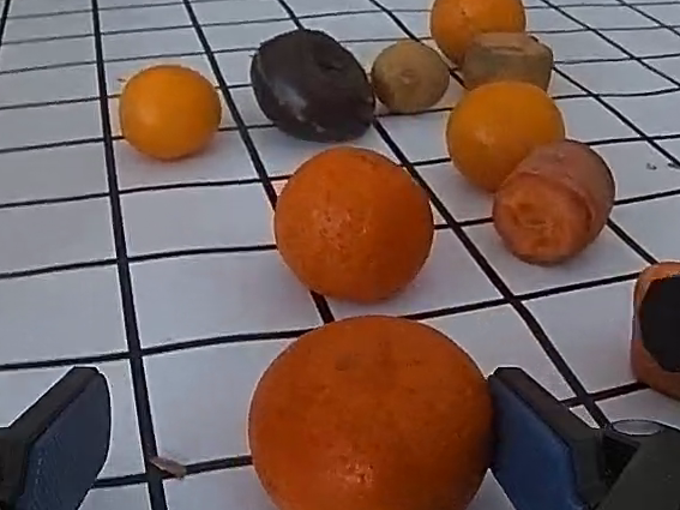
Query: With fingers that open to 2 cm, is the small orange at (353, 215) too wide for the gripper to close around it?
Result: yes
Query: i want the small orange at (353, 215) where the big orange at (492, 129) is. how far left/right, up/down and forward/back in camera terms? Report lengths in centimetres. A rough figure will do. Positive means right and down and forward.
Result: 4, -2, 5
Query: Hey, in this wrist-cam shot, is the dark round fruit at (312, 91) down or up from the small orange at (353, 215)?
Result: up
